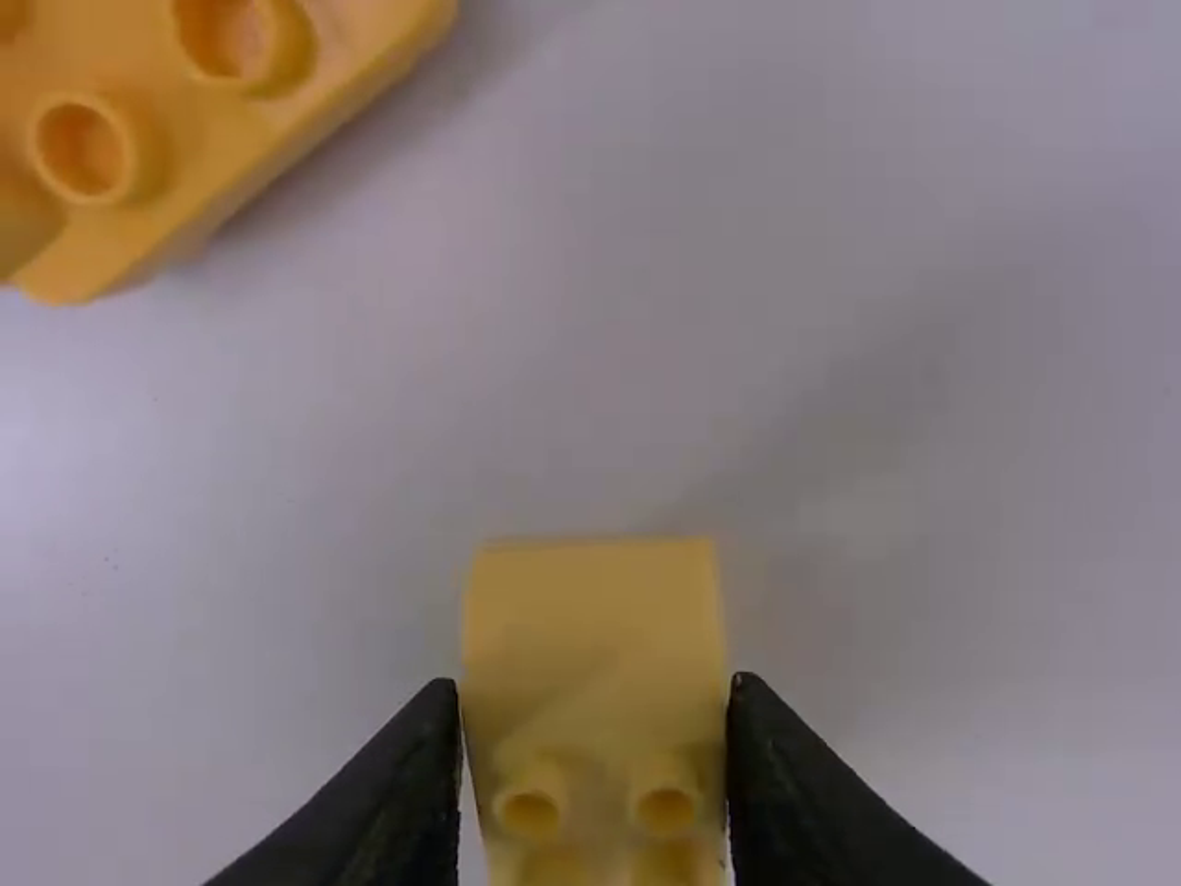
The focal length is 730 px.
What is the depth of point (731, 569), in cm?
10.0
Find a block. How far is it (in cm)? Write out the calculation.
Pixel: (593, 691)
Endpoints: (464, 712), (724, 712)
Span in pixels = 724 - 464 = 260 px
Actual span ~ 3.0 cm
Distance = focal length * actual span / span in pixels = 730 * 3.0 / 260 = 8.4 cm
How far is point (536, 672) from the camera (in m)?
0.083
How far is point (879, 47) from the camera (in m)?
0.076
